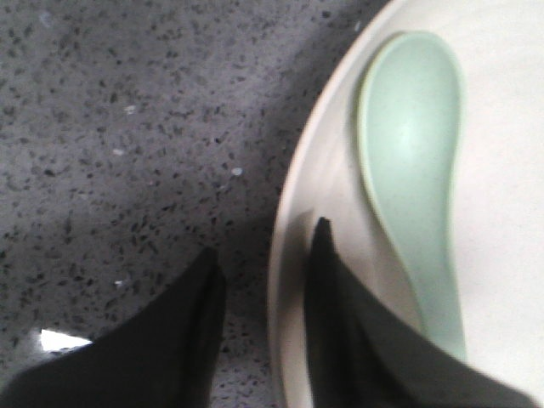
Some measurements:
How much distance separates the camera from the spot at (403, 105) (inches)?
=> Approximately 5.4 in
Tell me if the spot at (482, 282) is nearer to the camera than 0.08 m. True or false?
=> False
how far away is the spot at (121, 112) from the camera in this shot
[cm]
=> Approximately 13.2 cm
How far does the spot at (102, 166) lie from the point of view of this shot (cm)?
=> Approximately 13.0 cm
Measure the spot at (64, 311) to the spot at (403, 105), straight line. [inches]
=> Approximately 4.9 in
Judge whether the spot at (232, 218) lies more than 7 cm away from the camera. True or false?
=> True
